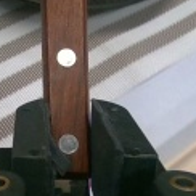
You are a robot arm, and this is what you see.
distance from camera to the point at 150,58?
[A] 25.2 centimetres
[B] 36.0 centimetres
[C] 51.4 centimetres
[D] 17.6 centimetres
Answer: A
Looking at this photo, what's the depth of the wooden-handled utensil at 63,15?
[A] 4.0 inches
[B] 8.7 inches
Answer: A
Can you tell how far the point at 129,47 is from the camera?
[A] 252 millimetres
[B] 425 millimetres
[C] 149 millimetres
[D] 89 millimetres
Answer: A
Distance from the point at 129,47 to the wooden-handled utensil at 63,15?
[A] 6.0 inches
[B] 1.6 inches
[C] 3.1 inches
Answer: A
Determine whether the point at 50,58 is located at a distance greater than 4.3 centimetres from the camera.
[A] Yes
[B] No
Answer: A
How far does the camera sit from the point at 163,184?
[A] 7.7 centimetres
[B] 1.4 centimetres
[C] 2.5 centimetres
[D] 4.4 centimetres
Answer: A
